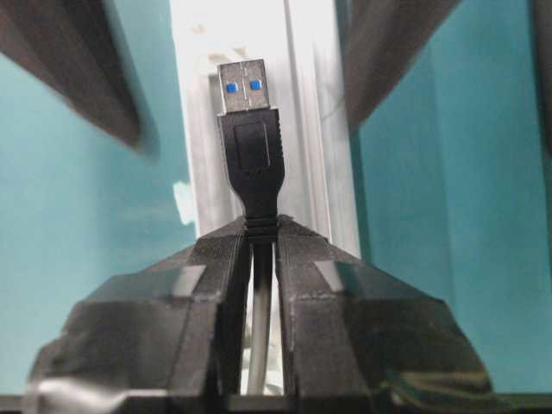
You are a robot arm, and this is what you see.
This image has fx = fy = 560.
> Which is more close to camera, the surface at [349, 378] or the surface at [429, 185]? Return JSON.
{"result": "surface at [349, 378]"}
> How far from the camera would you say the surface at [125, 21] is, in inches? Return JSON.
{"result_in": 8.8}
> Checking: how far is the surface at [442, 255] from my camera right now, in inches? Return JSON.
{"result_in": 9.3}
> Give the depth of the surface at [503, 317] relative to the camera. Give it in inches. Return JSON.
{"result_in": 9.4}
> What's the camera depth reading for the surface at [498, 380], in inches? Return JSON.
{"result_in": 9.4}
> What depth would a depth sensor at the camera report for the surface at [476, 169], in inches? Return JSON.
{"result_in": 9.3}
